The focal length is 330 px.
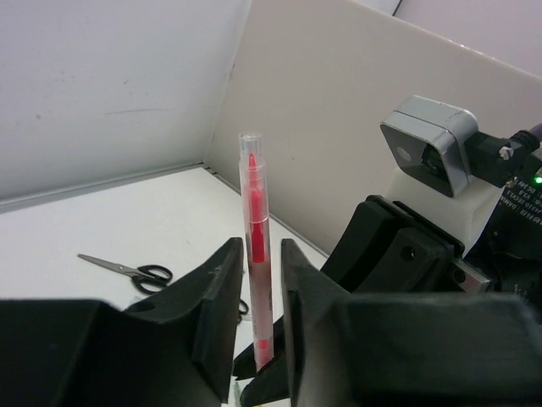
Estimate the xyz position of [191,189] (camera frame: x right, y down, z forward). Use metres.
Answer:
(-0.209, -0.047, 0.852)

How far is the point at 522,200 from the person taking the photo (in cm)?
18.7

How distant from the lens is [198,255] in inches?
26.03

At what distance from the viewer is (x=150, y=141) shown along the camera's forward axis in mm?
832

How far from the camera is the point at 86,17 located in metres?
0.558

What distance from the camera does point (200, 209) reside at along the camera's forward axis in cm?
79.2

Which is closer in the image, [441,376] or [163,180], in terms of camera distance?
[441,376]

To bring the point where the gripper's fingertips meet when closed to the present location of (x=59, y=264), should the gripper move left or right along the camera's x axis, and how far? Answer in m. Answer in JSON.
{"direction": "left", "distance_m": 0.332}

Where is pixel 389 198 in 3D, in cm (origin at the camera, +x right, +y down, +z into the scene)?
(7.1, -0.5, 20.1)

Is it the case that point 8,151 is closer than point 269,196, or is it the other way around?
point 8,151

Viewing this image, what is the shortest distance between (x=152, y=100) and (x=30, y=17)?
28.6 cm

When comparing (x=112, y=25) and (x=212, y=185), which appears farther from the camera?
(x=212, y=185)

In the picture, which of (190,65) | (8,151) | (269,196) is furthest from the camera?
(269,196)

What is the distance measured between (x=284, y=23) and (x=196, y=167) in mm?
454

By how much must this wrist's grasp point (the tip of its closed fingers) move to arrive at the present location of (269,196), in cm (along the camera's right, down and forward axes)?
(-0.5, -5.0, 82.3)

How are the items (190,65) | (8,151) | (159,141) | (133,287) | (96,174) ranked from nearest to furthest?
1. (133,287)
2. (8,151)
3. (96,174)
4. (190,65)
5. (159,141)

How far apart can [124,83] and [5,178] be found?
0.287 m

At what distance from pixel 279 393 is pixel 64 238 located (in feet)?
1.748

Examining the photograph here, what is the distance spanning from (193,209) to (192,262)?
0.593ft

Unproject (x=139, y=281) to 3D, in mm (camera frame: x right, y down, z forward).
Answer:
(-222, 122, 547)

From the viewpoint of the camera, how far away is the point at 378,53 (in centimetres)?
72.9

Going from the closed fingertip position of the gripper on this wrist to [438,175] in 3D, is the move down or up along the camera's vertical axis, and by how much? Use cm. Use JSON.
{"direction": "up", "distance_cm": 3.3}

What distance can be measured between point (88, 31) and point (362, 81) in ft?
1.843

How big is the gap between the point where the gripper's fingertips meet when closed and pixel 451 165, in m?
0.098

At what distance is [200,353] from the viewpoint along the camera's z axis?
0.234 ft

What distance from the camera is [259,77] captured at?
0.889 metres

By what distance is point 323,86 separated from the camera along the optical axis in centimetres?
81.0
